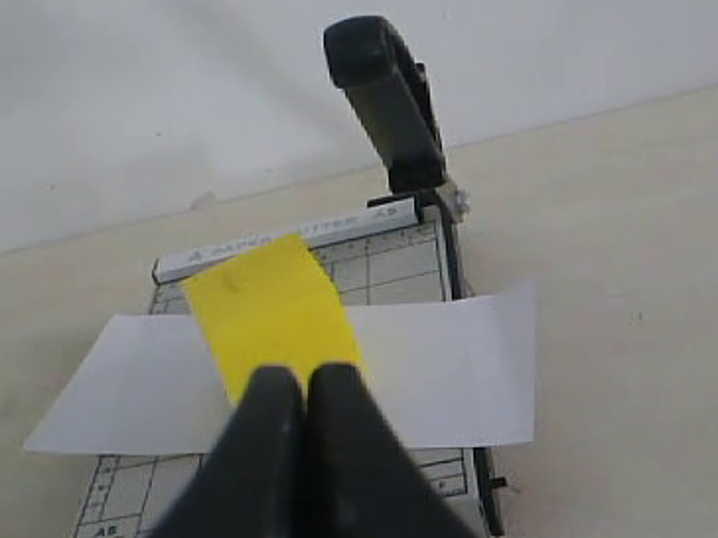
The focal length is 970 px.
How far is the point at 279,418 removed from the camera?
102 millimetres

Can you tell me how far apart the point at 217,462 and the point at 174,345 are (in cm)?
44.1

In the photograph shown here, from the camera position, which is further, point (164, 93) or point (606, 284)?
point (164, 93)

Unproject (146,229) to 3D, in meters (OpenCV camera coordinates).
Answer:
(-0.161, -0.030, 0.730)

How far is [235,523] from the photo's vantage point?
83 mm

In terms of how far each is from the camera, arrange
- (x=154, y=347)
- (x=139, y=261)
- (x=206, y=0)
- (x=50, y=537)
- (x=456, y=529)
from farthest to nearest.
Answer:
(x=139, y=261) → (x=206, y=0) → (x=154, y=347) → (x=50, y=537) → (x=456, y=529)

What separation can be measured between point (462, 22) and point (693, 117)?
0.522 feet

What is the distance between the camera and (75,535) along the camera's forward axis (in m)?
0.430

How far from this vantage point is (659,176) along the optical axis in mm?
588

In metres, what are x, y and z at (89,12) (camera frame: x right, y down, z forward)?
(-0.182, -0.173, 0.637)

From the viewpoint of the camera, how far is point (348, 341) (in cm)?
43.2

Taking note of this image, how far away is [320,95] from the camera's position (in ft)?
2.199

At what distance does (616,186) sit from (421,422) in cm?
24.3

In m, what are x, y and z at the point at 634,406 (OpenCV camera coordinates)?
(0.121, 0.060, 0.447)

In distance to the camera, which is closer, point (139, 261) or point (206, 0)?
point (206, 0)

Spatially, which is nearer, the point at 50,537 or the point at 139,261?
the point at 50,537

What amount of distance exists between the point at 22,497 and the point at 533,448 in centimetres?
26.7

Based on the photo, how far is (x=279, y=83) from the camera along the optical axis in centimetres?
66.5

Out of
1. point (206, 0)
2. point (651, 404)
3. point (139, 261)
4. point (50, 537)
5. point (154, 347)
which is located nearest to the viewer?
point (651, 404)

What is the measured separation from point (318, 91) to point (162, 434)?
0.958ft

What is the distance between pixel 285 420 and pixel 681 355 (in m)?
0.395

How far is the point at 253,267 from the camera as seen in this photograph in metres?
0.450

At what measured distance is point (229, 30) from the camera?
64.2 centimetres
